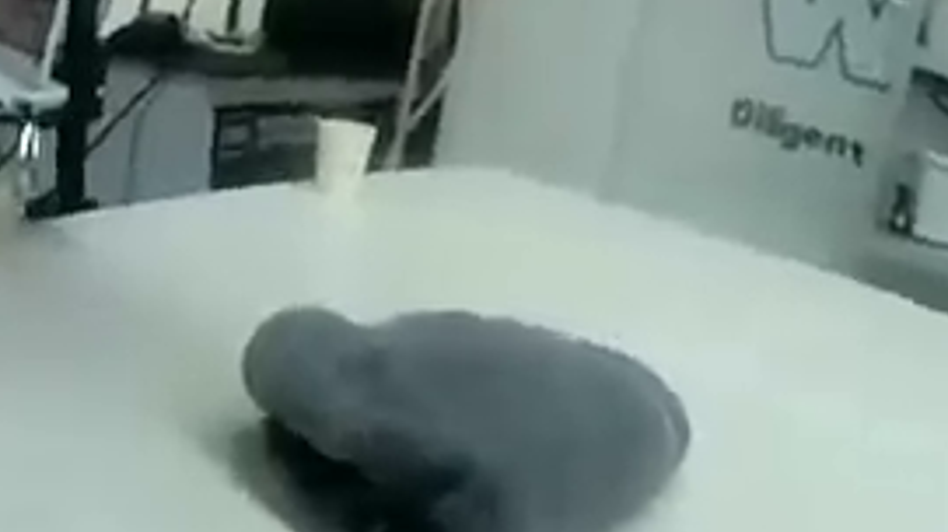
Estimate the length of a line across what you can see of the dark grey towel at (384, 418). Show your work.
Actual span ≈ 19.4 cm
Edges: (245, 372), (640, 504)
Apparent span = √((640 − 245)² + (504 − 372)²) = 416 px
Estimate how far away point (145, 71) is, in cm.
214.0
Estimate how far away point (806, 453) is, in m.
0.47
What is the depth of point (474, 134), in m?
2.89
